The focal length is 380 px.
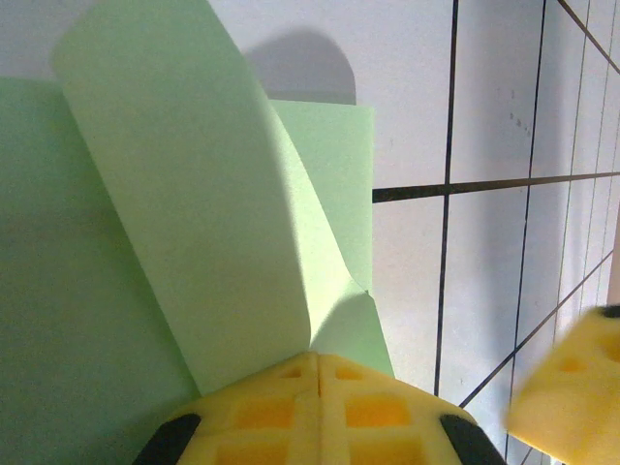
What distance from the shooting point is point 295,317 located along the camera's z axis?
81 mm

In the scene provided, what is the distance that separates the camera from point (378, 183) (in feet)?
0.359

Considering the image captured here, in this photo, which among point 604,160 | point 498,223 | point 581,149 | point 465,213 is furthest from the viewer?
point 604,160

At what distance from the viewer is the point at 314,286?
0.085 m

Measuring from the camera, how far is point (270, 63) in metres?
0.078

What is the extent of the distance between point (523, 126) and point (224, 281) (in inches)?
7.34

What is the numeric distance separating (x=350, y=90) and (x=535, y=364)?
25.7 centimetres

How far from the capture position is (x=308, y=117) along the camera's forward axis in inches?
3.35

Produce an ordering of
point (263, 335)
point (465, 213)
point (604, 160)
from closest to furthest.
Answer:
point (263, 335), point (465, 213), point (604, 160)

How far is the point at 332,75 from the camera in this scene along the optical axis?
9.1cm

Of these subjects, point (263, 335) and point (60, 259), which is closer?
point (60, 259)

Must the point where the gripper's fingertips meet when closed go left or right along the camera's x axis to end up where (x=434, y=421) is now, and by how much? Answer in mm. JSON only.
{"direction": "right", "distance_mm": 19}

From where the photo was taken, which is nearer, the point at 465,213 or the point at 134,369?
the point at 134,369

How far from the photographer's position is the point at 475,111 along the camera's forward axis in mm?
150

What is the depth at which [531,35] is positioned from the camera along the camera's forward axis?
185 mm

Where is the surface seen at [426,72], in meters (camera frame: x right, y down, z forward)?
(0.038, -0.052, 0.121)

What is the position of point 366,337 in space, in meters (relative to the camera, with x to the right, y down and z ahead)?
(0.016, 0.028, 0.103)

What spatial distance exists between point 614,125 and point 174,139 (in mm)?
485

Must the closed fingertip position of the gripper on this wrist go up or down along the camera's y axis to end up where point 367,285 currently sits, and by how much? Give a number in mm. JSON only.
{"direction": "up", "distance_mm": 20}

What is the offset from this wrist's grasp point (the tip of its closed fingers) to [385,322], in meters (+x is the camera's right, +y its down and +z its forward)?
(0.023, -0.007, 0.027)

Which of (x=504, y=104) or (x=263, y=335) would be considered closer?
(x=263, y=335)

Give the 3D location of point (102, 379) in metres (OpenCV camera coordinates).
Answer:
(-0.033, 0.023, 0.062)

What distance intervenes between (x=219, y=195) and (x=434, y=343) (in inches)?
4.55

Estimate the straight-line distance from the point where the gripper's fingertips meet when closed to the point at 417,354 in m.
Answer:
0.059

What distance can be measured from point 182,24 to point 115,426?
66 millimetres

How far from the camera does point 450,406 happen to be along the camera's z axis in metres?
0.068
